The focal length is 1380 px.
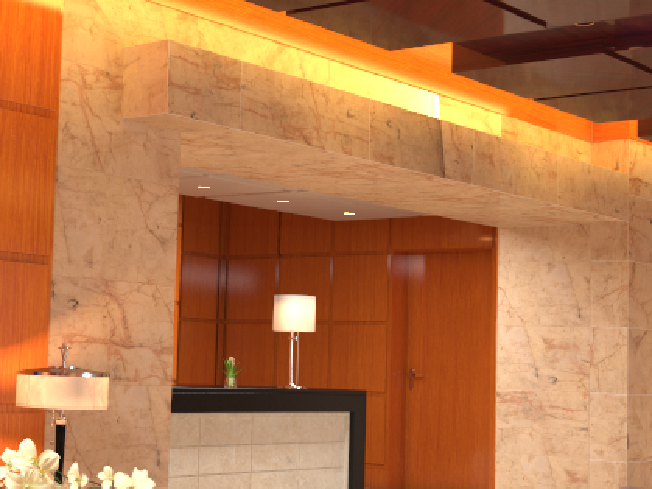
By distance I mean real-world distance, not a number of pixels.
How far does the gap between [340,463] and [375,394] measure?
3410mm

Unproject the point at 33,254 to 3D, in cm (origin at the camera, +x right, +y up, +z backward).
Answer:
(-158, -5, -733)

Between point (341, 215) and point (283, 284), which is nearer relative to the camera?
point (341, 215)

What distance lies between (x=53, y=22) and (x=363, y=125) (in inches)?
101

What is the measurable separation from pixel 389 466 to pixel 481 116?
551cm

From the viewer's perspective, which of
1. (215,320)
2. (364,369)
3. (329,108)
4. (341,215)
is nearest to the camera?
(329,108)

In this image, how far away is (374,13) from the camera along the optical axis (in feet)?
25.0

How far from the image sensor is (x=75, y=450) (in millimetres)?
7569

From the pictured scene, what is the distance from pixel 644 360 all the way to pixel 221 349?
592 centimetres

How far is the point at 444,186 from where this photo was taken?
10.6 m

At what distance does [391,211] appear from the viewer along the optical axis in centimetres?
1407

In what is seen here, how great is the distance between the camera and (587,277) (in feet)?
42.2

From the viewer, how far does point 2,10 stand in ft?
23.5

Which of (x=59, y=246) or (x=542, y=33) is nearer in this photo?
(x=59, y=246)

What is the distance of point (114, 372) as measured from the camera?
7837mm

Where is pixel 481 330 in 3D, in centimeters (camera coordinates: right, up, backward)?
(169, -95, -1538)

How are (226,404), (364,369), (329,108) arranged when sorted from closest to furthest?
(329,108) < (226,404) < (364,369)

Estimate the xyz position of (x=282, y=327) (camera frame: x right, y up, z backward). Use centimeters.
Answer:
(-39, -74, -1222)

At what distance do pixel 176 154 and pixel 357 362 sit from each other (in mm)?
7878

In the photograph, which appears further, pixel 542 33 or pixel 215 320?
pixel 215 320

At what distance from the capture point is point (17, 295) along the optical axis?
7.20 metres

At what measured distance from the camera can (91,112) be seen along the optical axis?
7749 millimetres

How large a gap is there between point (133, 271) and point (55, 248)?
632 millimetres
